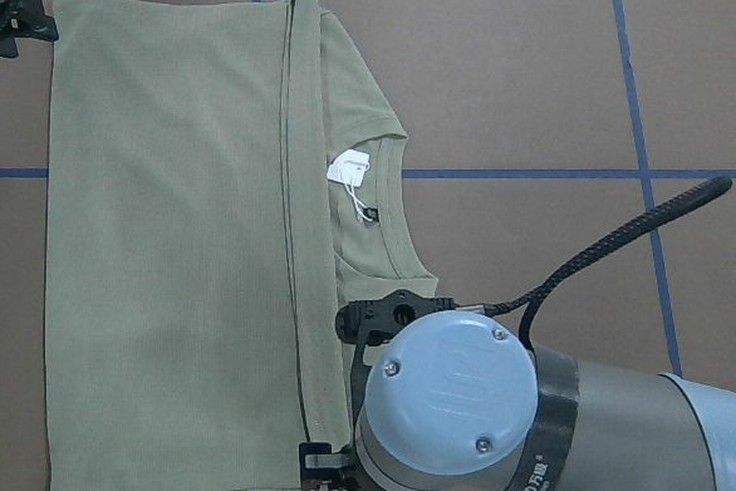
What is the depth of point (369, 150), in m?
0.906
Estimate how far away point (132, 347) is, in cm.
81.5
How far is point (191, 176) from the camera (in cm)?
88.9
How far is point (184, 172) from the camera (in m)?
0.891
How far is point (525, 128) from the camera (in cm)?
92.7
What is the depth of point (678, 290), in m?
0.857
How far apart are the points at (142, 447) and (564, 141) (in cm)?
53.1
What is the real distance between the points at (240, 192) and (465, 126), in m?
0.251
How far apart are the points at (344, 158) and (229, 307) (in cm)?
19.9
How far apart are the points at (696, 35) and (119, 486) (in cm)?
77.4
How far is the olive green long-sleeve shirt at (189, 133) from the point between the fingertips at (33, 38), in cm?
18.0
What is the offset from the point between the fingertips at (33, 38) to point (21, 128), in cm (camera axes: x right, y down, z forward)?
-4.4, 6.3, 11.6
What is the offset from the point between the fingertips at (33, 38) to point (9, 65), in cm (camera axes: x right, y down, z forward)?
-6.4, -0.9, 14.0
